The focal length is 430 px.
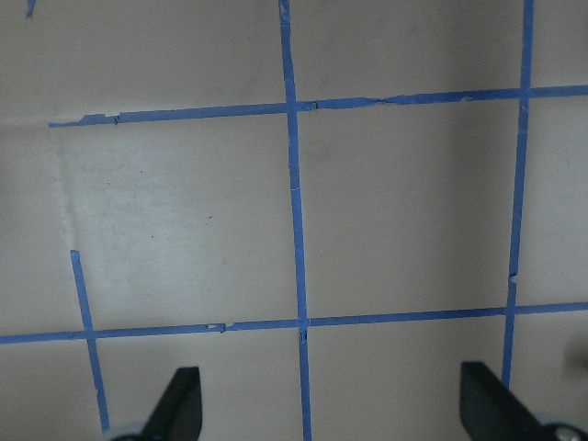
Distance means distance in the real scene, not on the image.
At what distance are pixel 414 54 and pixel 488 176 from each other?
5.91 inches

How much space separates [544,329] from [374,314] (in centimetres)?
20.1

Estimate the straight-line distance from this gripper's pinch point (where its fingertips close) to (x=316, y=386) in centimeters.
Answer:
38.2

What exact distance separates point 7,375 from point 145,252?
23.7cm

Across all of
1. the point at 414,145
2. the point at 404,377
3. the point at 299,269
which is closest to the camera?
the point at 414,145

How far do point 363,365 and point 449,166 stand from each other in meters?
0.250

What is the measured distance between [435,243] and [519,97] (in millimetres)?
173

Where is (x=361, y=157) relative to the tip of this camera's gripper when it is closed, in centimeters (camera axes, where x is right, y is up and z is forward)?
(5.7, 12.4, 29.1)

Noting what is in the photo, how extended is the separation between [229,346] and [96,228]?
0.201 metres

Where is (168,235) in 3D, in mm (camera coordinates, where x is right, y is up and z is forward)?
(-140, -17, 469)

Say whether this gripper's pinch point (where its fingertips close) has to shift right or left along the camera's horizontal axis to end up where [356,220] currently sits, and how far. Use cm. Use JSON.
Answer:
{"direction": "right", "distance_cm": 5.5}

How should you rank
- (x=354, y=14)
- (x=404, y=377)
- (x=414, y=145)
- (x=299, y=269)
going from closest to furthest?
(x=354, y=14) → (x=414, y=145) → (x=299, y=269) → (x=404, y=377)

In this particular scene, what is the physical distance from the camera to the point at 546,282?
485 millimetres

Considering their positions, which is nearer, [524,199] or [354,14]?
[354,14]

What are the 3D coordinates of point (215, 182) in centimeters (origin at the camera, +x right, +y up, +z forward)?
(-8.6, 4.1, 45.6)

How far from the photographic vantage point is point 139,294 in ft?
1.592

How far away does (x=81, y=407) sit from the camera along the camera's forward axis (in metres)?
0.520

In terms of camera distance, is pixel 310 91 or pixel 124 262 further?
pixel 124 262

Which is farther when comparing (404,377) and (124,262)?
(404,377)

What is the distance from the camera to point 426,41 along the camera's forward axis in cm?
42.4

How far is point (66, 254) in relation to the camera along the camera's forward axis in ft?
1.553

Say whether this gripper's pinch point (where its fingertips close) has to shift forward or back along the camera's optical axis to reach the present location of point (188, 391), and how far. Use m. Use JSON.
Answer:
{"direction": "back", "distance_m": 0.029}

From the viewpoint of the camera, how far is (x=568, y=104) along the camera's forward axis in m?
0.439

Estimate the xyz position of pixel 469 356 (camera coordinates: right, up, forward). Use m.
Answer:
(0.205, -0.162, 0.506)

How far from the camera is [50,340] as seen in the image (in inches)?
19.60

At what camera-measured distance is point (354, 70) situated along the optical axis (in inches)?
16.94

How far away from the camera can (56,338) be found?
19.57 inches
